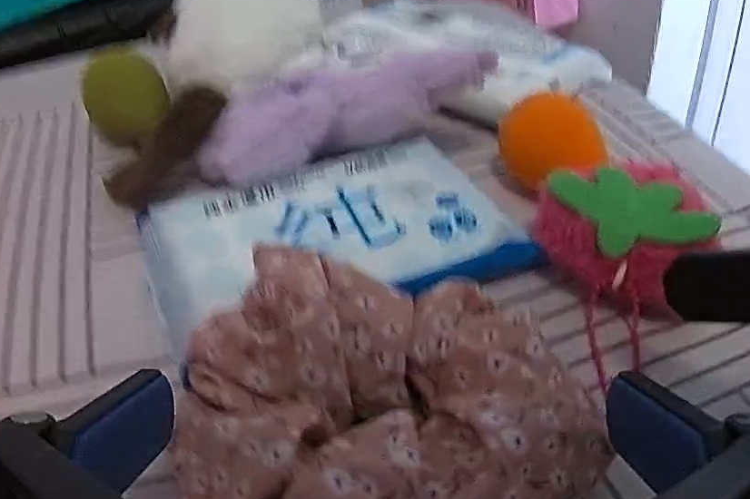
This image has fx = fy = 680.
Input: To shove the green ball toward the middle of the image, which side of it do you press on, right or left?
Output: left
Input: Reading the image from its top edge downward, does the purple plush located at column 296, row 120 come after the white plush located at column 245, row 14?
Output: yes
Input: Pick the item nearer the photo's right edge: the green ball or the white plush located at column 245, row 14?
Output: the white plush
